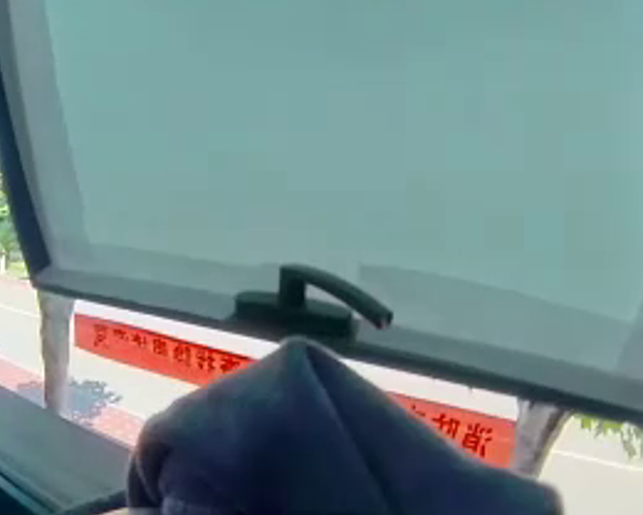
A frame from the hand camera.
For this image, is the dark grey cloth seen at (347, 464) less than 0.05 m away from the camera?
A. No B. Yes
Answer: A.
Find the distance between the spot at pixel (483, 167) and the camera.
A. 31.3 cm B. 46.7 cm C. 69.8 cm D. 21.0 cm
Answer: A.
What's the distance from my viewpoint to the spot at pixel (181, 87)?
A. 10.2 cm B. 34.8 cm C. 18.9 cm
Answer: B.
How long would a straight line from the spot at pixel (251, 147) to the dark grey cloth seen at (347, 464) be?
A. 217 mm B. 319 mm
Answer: B.
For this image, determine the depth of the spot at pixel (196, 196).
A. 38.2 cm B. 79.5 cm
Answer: A.
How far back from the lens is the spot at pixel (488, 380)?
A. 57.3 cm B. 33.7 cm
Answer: B.
